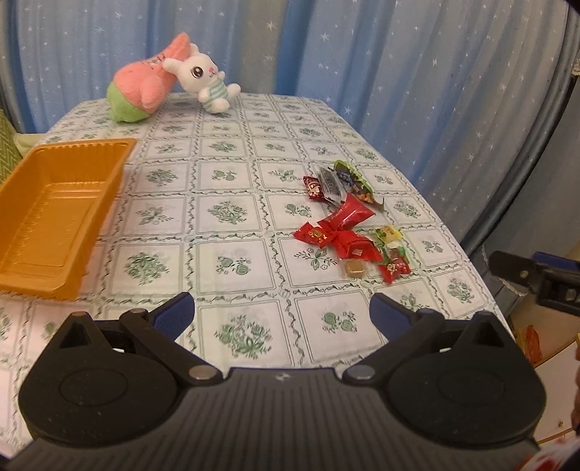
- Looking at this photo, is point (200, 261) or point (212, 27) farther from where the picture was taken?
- point (212, 27)
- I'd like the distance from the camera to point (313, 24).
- 67.8 cm
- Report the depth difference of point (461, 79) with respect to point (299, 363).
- 51.3 cm
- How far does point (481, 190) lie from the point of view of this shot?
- 100.9 cm
